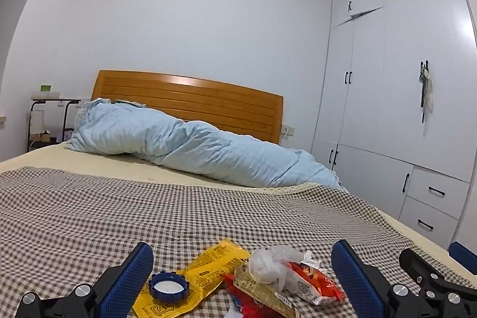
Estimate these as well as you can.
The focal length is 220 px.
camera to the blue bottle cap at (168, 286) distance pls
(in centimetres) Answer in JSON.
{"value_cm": 25.2}

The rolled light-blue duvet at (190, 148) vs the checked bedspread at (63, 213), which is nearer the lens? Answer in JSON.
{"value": "checked bedspread"}

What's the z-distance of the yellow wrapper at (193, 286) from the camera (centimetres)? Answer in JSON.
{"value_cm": 27.4}

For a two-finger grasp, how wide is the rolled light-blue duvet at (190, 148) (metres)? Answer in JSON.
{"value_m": 0.213}

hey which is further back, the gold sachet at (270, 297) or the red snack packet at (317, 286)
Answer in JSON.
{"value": "red snack packet"}

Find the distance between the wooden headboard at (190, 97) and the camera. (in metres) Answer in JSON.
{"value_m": 1.820}

